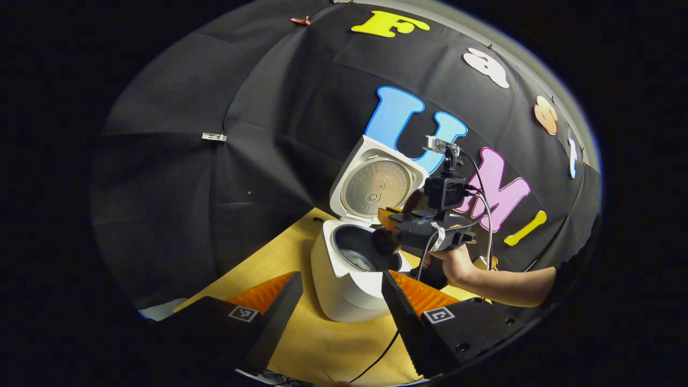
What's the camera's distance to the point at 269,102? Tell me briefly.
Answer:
Looks like 50.3 cm.
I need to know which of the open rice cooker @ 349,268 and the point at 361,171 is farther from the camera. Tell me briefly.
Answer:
The point at 361,171 sits farther back.
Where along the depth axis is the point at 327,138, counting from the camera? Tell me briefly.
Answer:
It's roughly 57.4 cm from the lens.
